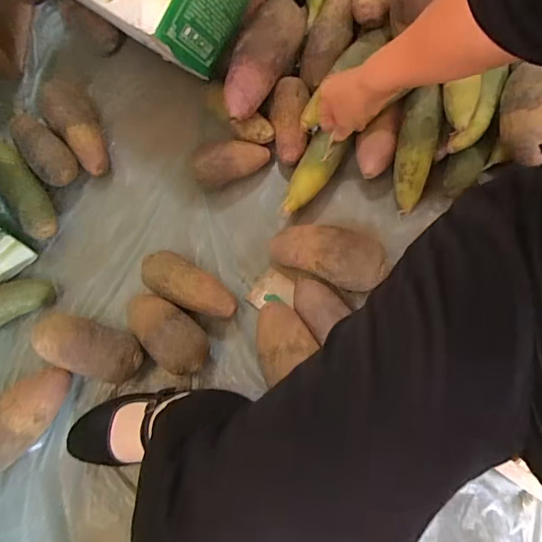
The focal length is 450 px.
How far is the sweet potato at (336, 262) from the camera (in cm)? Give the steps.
Endpoints: (275, 234), (386, 276)
True size ≈ 17.1 cm
Apparent size = sqrt((386 - 275)^2 + (276 - 234)^2) = 119 px
Distance from the camera = focal length * true size / apparent size = 450 * 17.1 / 119 = 64.7 cm
